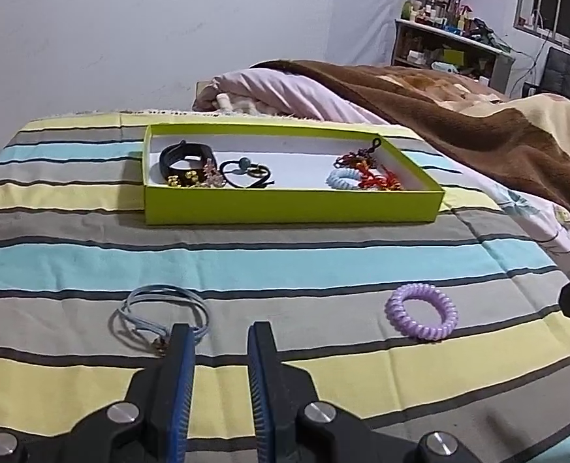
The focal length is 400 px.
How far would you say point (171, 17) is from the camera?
4.174 ft

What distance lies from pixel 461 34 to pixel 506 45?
0.307m

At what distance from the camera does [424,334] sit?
0.248 metres

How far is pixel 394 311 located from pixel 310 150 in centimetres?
26.1

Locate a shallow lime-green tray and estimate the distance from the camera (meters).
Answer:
[290,207], 0.327 meters

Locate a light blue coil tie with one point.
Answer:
(343,179)

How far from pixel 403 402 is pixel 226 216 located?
0.192m

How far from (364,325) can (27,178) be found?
0.330 m

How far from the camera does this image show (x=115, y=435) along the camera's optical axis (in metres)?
0.065

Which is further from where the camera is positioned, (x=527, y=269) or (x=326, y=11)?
(x=326, y=11)

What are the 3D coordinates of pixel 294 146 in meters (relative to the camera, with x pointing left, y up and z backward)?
(-0.012, 0.099, -0.464)

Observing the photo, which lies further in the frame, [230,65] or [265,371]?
[230,65]

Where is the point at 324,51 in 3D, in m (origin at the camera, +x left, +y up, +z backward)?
(-0.228, 0.926, -1.931)

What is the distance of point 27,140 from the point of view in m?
0.405

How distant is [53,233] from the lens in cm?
26.9

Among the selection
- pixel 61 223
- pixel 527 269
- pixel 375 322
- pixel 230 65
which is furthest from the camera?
pixel 230 65

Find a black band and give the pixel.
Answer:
(182, 158)

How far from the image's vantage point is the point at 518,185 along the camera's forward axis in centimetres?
66.1

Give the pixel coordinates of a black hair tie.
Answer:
(247, 173)

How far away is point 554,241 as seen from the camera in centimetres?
54.0

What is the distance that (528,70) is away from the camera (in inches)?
82.74
